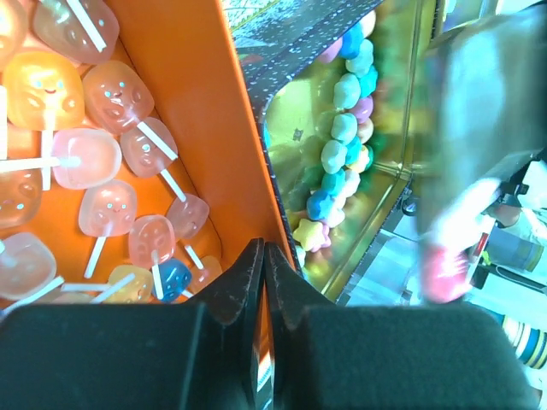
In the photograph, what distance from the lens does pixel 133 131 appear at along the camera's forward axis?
121mm

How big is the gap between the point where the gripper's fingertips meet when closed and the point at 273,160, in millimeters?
75

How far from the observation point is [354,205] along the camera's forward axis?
28.9cm

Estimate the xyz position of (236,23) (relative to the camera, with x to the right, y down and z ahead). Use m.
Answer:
(-0.014, -0.083, 0.150)

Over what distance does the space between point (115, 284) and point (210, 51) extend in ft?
0.33

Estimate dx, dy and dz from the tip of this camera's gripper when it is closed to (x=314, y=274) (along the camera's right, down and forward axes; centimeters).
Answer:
(3.8, 3.2, 10.5)

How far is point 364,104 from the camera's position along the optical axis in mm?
251

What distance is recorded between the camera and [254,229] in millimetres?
145

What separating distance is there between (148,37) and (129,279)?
0.304ft

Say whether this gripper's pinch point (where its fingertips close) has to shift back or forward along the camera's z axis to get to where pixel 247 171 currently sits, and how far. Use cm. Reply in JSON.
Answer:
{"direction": "back", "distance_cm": 3.5}

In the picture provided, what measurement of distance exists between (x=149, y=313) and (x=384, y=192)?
0.28 meters

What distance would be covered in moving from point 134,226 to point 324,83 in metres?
0.15

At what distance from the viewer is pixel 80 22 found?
0.10m

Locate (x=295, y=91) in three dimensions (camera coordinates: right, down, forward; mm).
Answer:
(17, -70, 201)

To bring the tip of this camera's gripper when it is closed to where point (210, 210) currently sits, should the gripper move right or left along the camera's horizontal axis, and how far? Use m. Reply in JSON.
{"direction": "left", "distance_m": 0.027}

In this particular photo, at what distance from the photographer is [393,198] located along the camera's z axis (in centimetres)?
28.6

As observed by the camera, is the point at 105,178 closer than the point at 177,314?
No

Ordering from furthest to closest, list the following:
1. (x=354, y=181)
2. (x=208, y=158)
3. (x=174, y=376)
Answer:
(x=354, y=181) > (x=208, y=158) > (x=174, y=376)

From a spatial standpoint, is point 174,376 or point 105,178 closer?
point 174,376

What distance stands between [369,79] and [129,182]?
0.19 meters

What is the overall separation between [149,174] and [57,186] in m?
0.03

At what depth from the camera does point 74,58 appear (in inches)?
3.97

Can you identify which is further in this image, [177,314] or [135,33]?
[135,33]

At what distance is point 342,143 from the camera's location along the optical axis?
24.9cm

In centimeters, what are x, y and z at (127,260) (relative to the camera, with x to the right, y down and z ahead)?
(-6.0, 2.2, 14.5)

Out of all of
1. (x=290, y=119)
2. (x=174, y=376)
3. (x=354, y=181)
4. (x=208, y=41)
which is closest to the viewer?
(x=174, y=376)

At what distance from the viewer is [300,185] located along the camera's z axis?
0.24 metres
